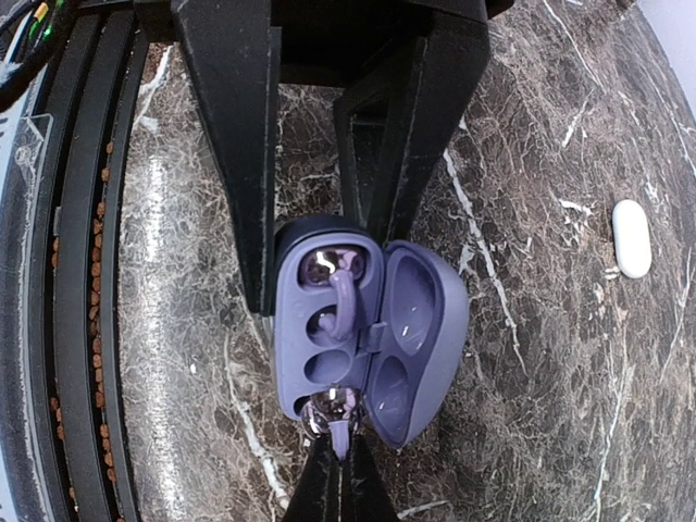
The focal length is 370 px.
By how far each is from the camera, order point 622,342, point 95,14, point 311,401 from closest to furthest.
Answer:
1. point 311,401
2. point 95,14
3. point 622,342

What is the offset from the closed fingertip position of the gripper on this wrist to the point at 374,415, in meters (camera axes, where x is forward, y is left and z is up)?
(0.014, -0.011, 0.005)

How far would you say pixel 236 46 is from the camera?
6.2 centimetres

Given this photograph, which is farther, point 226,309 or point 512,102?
point 512,102

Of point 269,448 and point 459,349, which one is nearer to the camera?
point 459,349

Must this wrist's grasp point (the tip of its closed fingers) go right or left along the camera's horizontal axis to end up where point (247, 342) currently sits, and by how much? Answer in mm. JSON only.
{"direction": "left", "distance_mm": 47}

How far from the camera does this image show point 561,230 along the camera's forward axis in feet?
0.799

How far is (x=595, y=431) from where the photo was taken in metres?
0.222

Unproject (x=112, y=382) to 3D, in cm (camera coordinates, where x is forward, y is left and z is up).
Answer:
(16.7, 12.0, -6.4)

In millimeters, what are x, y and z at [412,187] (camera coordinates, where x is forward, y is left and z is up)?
(89, -18, 18)

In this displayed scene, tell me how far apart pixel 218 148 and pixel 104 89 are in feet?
0.639

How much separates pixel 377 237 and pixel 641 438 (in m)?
0.340

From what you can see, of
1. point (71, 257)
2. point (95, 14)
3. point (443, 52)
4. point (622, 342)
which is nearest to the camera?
point (443, 52)

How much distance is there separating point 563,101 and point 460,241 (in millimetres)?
192

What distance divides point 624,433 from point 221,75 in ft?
1.190

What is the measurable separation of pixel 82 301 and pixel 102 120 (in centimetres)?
11.1

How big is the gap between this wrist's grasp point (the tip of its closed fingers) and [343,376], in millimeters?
21

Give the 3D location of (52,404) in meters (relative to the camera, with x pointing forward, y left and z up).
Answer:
(0.158, 0.161, -0.080)

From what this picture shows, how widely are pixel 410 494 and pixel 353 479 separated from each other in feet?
0.504

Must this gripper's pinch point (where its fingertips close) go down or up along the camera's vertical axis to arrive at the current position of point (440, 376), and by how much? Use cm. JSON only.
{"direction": "up", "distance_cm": 2.5}

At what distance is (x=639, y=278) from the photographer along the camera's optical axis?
258 mm

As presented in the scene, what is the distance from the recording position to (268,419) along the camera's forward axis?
181 millimetres

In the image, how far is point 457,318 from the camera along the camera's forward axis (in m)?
0.078

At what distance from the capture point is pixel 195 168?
0.644 feet

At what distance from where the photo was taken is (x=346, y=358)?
99 mm

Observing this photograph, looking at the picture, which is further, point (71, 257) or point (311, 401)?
point (71, 257)

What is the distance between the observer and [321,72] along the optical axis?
4.44 inches
